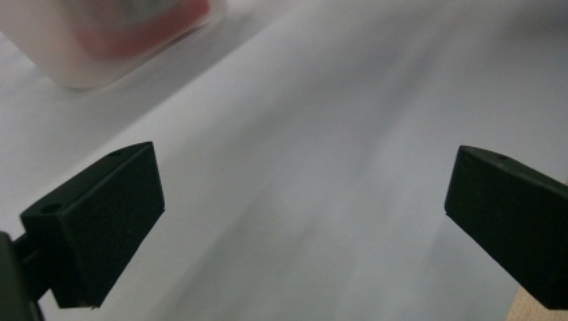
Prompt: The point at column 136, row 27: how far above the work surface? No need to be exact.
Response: approximately 27 mm

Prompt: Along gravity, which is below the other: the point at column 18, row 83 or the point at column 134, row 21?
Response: the point at column 18, row 83

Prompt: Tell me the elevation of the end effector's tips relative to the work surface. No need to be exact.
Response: approximately 34 mm

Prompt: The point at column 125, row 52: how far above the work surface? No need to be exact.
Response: approximately 17 mm

